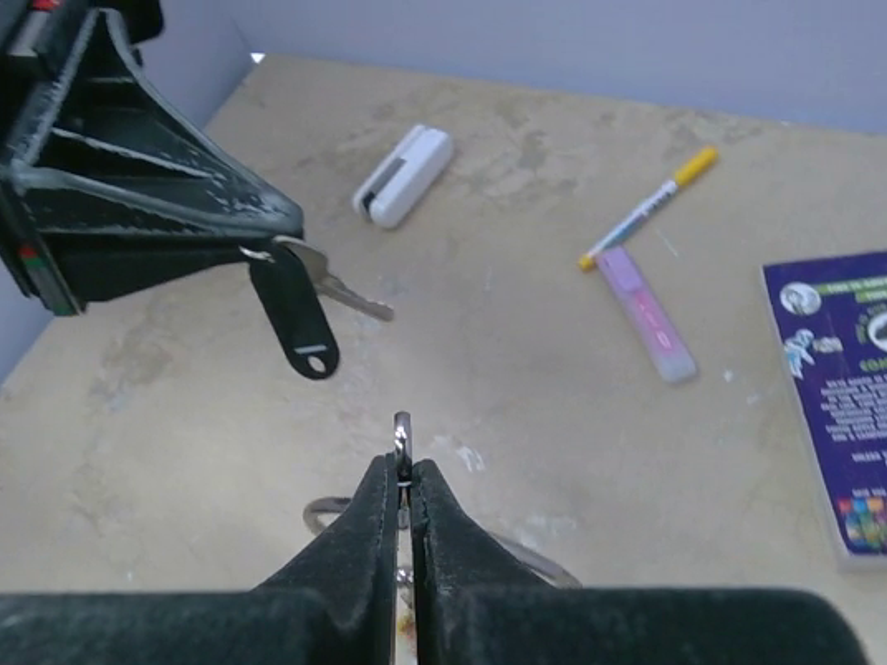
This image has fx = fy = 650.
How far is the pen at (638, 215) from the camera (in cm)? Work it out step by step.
Physical size ≈ 14.4 cm
Edge pixels: (581, 265), (716, 148)
Size in pixels = √((716 − 581)² + (265 − 148)²) = 179 px
Distance = focal length × physical size / size in pixels = 650 × 14.4 / 179 = 52.3 cm
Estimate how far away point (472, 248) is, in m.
0.549
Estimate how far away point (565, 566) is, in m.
0.411
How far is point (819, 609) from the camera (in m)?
0.034
